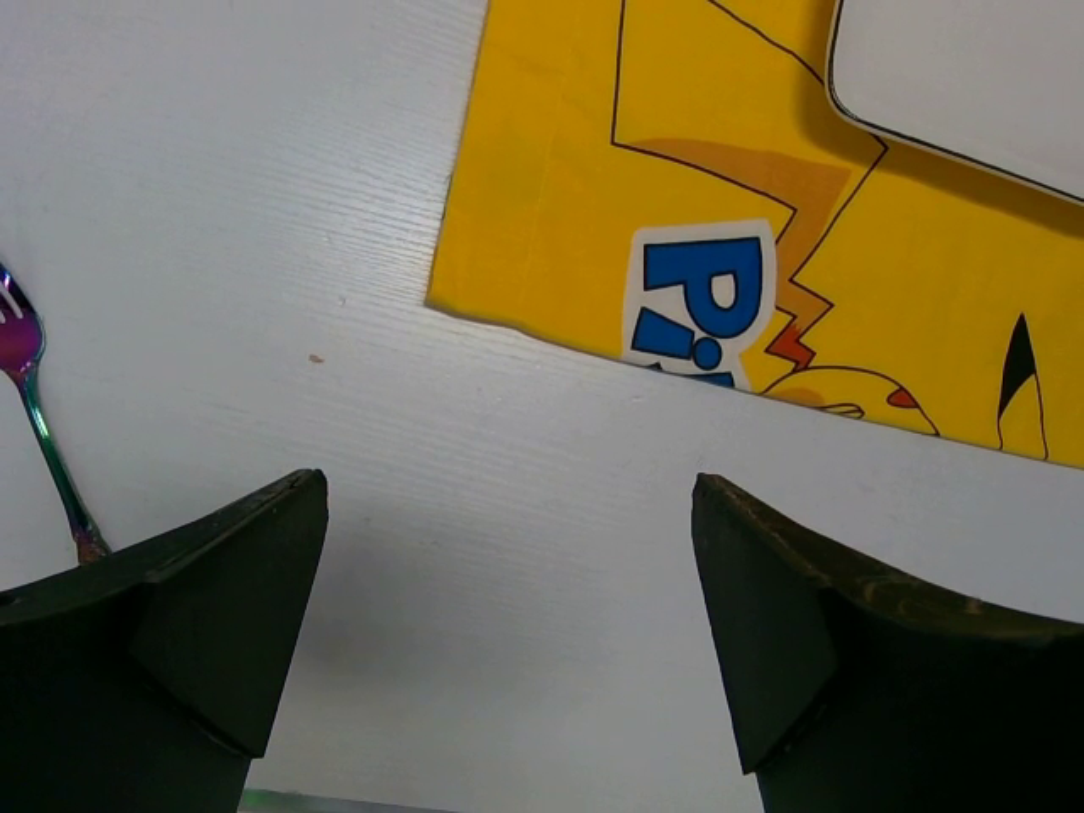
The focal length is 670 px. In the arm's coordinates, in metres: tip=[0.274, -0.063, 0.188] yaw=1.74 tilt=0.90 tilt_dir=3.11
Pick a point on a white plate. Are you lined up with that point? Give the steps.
White plate: pixel (973, 80)
Where the gripper would land if it went straight down: (433, 442)
Offset right in the picture ≈ 0.283 m
Offset up in the picture ≈ 0.194 m
Picture right, in the arm's axes = (cos(yaw), sin(yaw)) = (cos(1.74), sin(1.74)) = (-0.168, 0.986)
Picture up, in the arm's axes = (-sin(yaw), cos(yaw)) = (-0.986, -0.168)
Move = offset right × picture right + offset up × picture up = 0.283 × (-0.168, 0.986) + 0.194 × (-0.986, -0.168) = (-0.239, 0.246) m
New position = tip + move = (0.274, -0.063) + (-0.239, 0.246) = (0.035, 0.183) m
Length of the move = √((-0.239)² + 0.246²) = 0.343 m
Lined up (within 0.02 m)? 0.343 ≥ 0.02, so no
